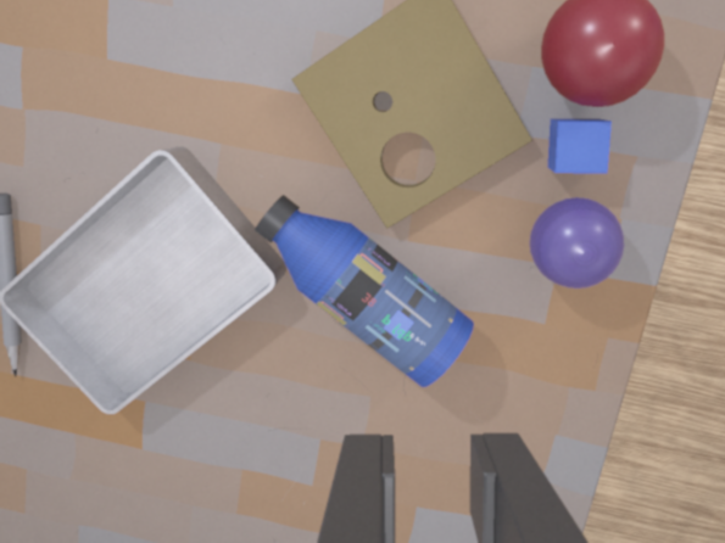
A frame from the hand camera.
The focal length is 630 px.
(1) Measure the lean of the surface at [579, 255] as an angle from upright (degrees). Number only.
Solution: 83
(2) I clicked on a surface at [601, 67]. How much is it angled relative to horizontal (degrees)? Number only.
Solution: 24
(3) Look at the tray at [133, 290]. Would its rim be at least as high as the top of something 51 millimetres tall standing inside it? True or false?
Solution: false
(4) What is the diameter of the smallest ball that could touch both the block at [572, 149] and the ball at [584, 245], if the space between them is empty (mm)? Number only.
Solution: 16
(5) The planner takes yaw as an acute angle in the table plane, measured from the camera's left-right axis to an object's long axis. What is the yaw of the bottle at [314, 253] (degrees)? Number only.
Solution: 38
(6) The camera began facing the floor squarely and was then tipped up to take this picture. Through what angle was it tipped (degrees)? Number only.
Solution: 18
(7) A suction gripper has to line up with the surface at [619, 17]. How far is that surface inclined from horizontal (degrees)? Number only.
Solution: 23
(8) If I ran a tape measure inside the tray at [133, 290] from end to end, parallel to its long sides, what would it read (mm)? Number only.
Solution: 163
